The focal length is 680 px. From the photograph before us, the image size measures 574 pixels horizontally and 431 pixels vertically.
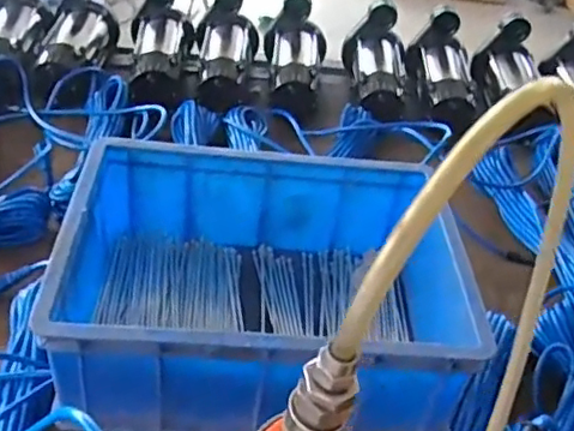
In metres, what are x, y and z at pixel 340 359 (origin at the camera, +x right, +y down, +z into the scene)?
(0.018, 0.048, 0.227)

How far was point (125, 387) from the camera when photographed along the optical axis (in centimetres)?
61.1

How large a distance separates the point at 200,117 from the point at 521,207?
0.54m

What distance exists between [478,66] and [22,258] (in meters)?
0.97

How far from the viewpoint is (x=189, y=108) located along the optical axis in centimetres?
119.2

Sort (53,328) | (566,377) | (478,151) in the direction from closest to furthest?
(478,151)
(53,328)
(566,377)

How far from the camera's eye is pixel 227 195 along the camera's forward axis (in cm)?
82.9

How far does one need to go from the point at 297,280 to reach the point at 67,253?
29.8cm

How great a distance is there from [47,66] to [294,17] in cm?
46.8

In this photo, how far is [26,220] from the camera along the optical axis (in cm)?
92.2

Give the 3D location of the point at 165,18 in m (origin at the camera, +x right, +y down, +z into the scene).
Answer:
(-0.235, -0.381, 1.324)

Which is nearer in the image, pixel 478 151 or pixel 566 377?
pixel 478 151

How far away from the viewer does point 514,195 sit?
3.508ft

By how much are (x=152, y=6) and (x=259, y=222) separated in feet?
2.15

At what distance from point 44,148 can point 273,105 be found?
1.315ft

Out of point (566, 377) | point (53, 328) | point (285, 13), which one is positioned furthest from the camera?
point (285, 13)

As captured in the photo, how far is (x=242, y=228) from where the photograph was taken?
0.87 m

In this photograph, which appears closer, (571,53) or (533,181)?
(533,181)

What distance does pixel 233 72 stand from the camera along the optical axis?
1.21 m

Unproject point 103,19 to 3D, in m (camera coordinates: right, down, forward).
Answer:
(-0.361, -0.385, 1.341)

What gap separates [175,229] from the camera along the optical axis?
0.86m

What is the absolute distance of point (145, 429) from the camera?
64.6 centimetres

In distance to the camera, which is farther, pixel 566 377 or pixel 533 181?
pixel 533 181
